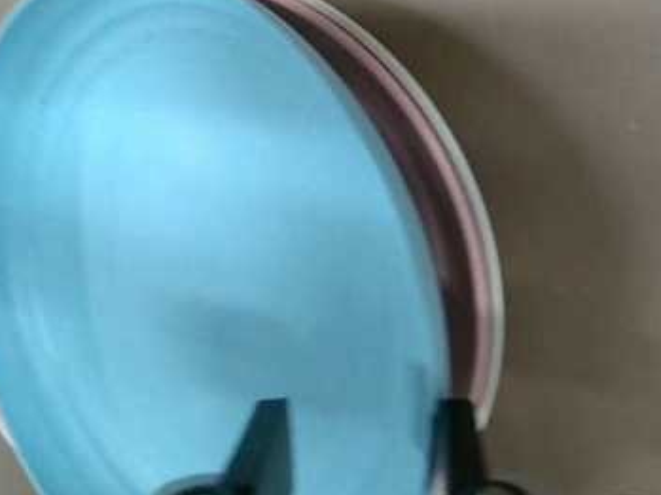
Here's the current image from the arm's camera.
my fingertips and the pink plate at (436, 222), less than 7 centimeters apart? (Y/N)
Y.

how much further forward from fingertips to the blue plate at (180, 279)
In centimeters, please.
5.9

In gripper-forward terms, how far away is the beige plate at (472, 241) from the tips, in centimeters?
2.6

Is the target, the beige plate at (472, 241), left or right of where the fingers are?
right

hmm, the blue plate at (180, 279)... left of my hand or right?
left

